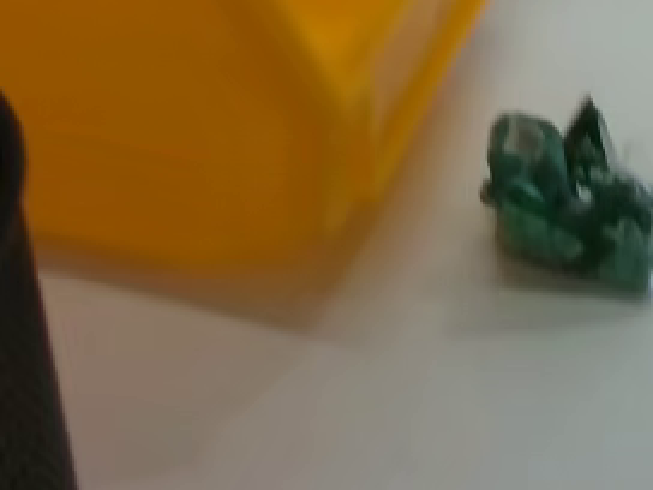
Find the distance between pixel (361, 411) and the camera. 30.3 centimetres
Find the distance between pixel (46, 164) and the camera. 32.7 centimetres
I'd like the distance from the camera to pixel (229, 138). 30.0 centimetres
What's the camera depth reading for pixel (608, 291)? 33.0 centimetres
